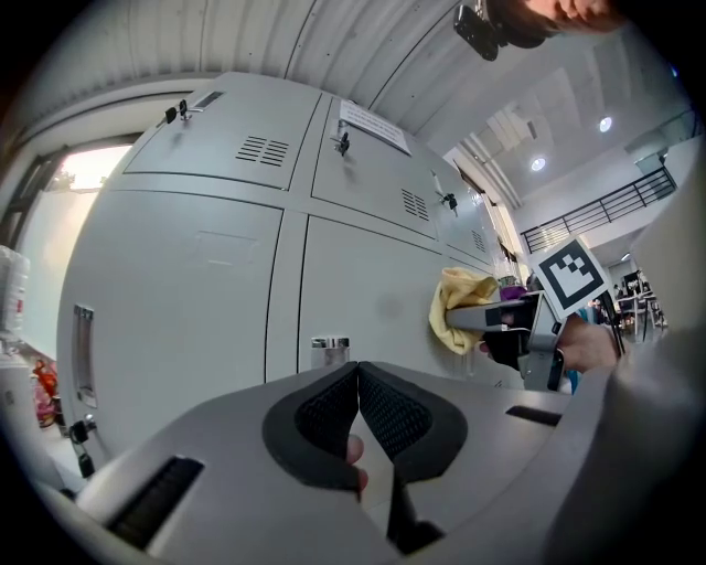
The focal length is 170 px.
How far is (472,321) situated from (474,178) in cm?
577.8

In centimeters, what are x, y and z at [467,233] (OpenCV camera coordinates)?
(32.1, -13.8, 41.1)

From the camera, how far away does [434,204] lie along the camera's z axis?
14.06 inches

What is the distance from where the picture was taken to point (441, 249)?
1.035 feet

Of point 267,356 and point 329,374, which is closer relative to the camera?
point 329,374

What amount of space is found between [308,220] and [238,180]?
105 mm

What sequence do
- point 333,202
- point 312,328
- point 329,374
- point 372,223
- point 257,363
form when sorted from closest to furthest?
1. point 329,374
2. point 257,363
3. point 312,328
4. point 333,202
5. point 372,223

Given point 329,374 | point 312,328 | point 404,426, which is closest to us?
point 404,426

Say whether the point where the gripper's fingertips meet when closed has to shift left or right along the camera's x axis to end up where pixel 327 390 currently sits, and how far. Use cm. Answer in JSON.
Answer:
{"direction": "left", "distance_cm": 2.1}

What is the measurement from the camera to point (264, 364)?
13.6cm

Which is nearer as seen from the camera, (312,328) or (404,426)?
(404,426)

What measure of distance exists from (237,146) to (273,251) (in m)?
0.182

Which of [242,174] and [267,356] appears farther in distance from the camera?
[242,174]

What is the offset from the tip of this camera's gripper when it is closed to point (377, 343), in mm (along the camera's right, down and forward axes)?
(21, 23, 86)

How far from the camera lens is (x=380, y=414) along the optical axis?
0.079m

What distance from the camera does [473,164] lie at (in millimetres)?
3502

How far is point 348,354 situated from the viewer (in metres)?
0.176

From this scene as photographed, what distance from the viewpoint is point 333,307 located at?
0.600 feet

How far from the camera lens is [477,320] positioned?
0.544 ft

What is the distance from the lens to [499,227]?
12.327ft

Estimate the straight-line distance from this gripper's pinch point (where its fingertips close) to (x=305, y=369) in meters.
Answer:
0.079

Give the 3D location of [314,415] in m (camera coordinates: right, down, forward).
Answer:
(-0.017, 0.060, 0.062)

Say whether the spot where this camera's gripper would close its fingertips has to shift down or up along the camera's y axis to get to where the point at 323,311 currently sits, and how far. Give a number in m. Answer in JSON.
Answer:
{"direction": "up", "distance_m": 0.021}

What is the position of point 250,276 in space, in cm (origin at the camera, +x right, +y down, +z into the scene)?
(-10.3, -0.6, 15.0)

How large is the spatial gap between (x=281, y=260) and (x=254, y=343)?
0.289 ft

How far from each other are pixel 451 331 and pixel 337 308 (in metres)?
0.157

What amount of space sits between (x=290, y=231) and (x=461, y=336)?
25.1 cm
